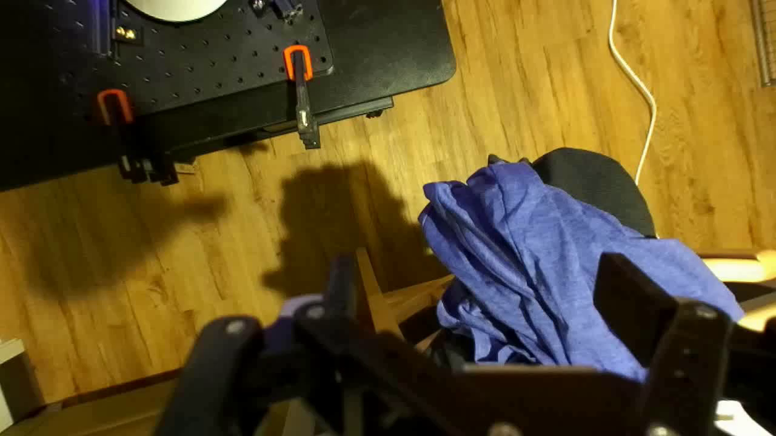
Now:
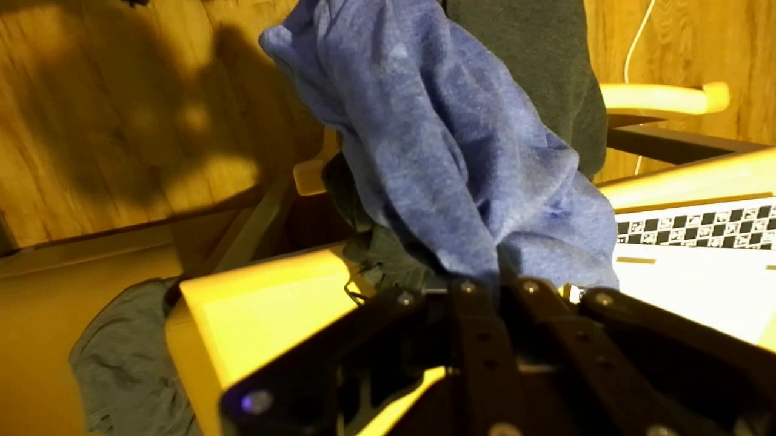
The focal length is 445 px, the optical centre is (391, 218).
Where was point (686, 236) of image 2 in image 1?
hidden
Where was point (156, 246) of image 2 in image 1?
hidden
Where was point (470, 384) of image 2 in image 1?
on the gripper
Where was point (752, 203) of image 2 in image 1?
out of view
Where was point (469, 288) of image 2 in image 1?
on the gripper
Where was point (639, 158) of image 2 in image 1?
hidden
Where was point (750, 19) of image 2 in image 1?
[742, 140]
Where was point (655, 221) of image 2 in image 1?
hidden
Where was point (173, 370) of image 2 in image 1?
out of view
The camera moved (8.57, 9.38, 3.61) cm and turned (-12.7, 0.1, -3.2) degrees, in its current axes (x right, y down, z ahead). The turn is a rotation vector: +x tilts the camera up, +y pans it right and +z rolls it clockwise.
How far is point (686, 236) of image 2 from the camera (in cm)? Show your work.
Same point in image 1: hidden, so can't triangulate
Depth by eye ≈ 60.9 cm
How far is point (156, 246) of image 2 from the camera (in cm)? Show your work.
Same point in image 1: hidden, so can't triangulate
Depth by eye ≈ 100.3 cm
